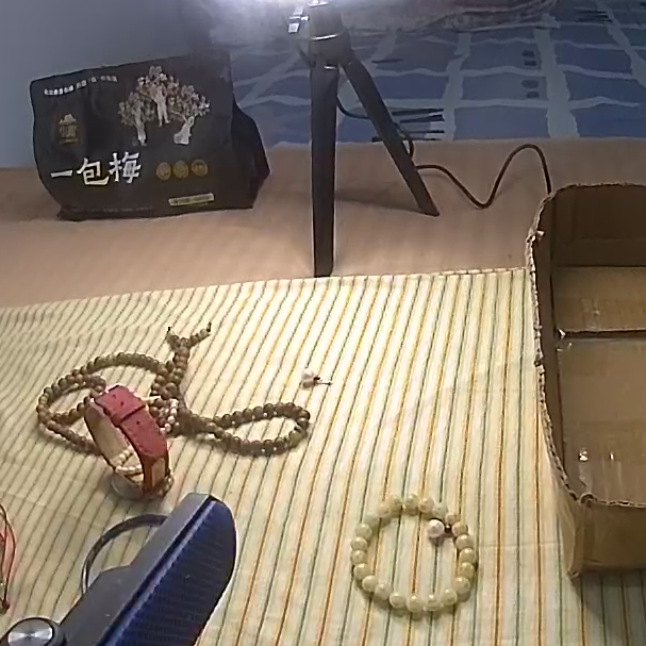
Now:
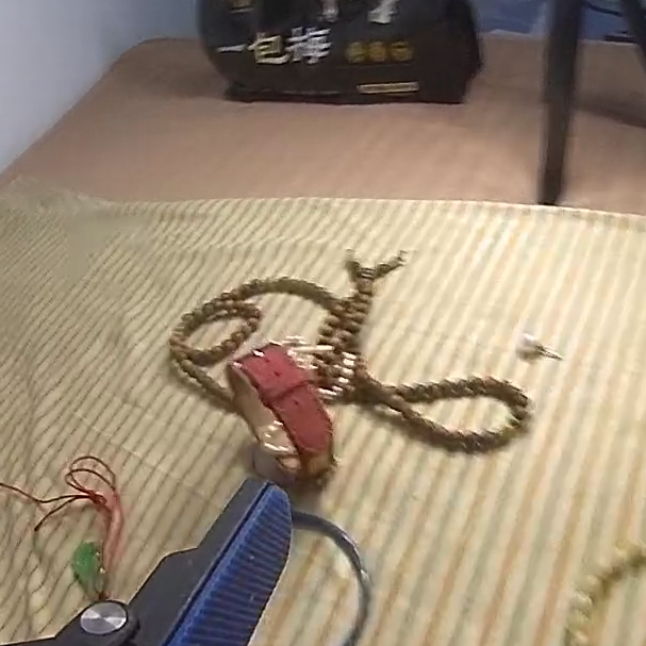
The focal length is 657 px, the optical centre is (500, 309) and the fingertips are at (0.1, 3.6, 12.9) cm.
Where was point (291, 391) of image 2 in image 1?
[133, 413]
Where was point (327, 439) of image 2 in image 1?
[164, 455]
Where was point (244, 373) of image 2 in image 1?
[98, 405]
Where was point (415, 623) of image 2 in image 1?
[240, 578]
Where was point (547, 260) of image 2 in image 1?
[318, 316]
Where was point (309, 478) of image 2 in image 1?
[152, 489]
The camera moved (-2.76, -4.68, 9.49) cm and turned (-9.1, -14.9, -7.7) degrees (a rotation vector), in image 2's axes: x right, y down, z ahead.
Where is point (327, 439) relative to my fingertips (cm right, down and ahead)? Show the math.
In image 1: (164, 455)
Lens distortion: large, but it mostly cancels out here
Without the rotation = (164, 455) rotated by (9.1, 14.9, 7.7) degrees = (354, 310)
Parallax in y = 310 − 439 = -129 px
Pixels from centre = 310 − 309 = 1 px
Depth = (focal length × move down − pixels from centre × move ahead) ÷ parallax = (657 × (-4.68) − 1 × 9.49) ÷ (-129) = (-3074.76 − 9.49) ÷ (-129) = -3084.25 ÷ (-129) = 23.9 cm
Right of the camera ≈ -6.5 cm
Down from the camera ≈ 4.9 cm
From the fingertips = (right, down, depth) − fingertips = (-6.5, 4.9, 23.9) − (0.1, 3.6, 12.9) = (-6.6, 1.3, 11.0) cm
Is that point where the fingertips would close? no
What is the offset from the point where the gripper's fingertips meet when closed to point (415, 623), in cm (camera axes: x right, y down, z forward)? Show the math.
In image 1: (240, 578)
Lens distortion: large, but it mostly cancels out here
Without the rotation = (240, 578) rotated by (9.1, 14.9, 7.7) degrees = (407, 427)
Parallax in y = 427 − 623 = -196 px
Pixels from centre = 427 − 309 = 118 px
Depth = (focal length × move down − pixels from centre × move ahead) ÷ parallax = (657 × (-4.68) − 118 × 9.49) ÷ (-196) = (-3074.76 − 1119.82) ÷ (-196) = -4194.58 ÷ (-196) = 21.4 cm
Right of the camera ≈ -3.0 cm
Down from the camera ≈ 11.2 cm
From the fingertips = (right, down, depth) − fingertips = (-3.0, 11.2, 21.4) − (0.1, 3.6, 12.9) = (-3.1, 7.6, 8.5) cm
Is that point where the fingertips would close? no
